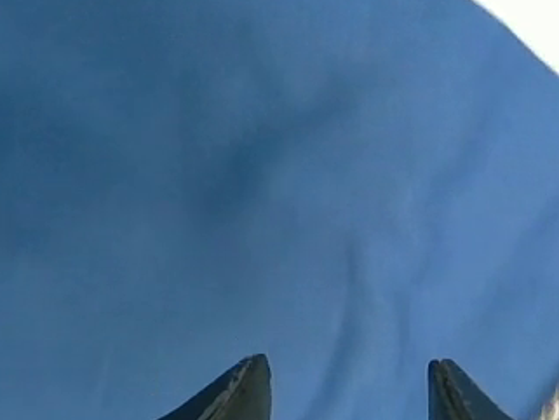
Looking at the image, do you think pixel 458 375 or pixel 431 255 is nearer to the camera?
pixel 458 375

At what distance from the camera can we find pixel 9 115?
17.0 cm

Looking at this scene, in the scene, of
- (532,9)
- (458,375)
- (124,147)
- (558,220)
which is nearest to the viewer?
(458,375)

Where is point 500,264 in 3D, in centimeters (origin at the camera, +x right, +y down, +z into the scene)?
(7.8, 1.9, 23.5)

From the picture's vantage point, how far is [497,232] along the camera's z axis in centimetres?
22.9

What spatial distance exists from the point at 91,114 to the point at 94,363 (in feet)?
0.23

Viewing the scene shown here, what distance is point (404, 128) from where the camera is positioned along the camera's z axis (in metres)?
0.20

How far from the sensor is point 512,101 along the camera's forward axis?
0.21m

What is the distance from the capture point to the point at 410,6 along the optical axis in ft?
0.63

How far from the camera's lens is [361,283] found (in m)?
0.22

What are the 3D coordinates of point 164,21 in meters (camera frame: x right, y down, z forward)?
(-0.026, -0.044, 0.173)

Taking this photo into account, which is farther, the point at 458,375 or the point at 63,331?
the point at 63,331

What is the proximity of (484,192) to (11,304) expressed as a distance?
14.5 centimetres

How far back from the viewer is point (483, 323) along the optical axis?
0.795 feet

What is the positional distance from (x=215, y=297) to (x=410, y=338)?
0.242 ft

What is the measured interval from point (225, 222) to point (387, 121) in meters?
0.06

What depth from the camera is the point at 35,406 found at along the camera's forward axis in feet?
0.65

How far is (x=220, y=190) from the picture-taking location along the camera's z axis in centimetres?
19.3

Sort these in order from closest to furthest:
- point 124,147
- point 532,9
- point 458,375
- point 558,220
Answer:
point 458,375 < point 124,147 < point 532,9 < point 558,220

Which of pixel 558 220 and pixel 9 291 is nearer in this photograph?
pixel 9 291

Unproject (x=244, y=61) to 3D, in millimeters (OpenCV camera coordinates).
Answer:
(-8, -37, 183)

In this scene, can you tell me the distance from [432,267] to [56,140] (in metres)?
0.12

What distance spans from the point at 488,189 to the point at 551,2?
2.35 inches
